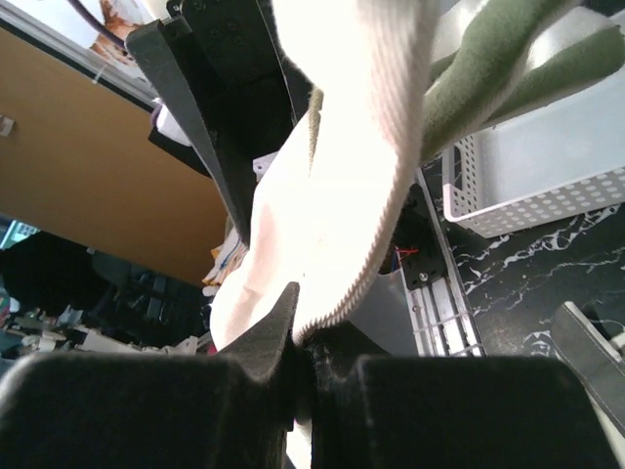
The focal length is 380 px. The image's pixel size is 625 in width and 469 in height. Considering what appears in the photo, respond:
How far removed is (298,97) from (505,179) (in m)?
0.47

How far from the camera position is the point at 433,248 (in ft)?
1.99

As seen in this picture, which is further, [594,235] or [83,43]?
[83,43]

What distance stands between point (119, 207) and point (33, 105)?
1.142ft

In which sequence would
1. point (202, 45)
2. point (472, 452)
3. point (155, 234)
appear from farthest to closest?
point (155, 234) > point (202, 45) > point (472, 452)

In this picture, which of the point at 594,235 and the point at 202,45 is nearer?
the point at 202,45

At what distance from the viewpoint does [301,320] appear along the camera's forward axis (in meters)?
0.10

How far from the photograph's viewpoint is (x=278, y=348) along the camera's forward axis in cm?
8.2

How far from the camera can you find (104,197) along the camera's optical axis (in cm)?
111.9

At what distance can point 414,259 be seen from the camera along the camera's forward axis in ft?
2.06

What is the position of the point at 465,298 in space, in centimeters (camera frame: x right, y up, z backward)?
(21.4, -8.4, -53.8)

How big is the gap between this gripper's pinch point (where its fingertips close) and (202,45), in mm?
141

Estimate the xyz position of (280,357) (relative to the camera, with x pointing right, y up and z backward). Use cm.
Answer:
(-0.6, -2.4, -7.7)

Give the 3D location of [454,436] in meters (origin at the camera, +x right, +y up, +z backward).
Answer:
(0.011, -0.015, -0.029)

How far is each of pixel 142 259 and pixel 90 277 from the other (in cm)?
156.3

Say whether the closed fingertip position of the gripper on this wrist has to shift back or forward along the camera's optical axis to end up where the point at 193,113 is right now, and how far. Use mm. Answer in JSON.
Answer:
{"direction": "forward", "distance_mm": 47}

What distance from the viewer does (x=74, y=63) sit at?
0.69m

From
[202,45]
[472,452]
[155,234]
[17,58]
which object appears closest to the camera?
[472,452]

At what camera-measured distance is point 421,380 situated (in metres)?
0.03

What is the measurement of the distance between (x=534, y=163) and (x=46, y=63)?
3.218ft

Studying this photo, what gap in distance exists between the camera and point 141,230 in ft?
4.03

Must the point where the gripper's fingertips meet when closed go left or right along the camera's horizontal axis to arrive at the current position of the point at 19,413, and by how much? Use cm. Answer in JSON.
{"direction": "left", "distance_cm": 2.1}

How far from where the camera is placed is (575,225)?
464 mm

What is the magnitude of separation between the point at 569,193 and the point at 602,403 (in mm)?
219

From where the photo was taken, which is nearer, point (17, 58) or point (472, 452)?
point (472, 452)

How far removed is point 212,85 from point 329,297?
0.17 metres

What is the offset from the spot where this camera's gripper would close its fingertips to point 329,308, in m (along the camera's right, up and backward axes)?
(0.006, 0.003, 0.060)
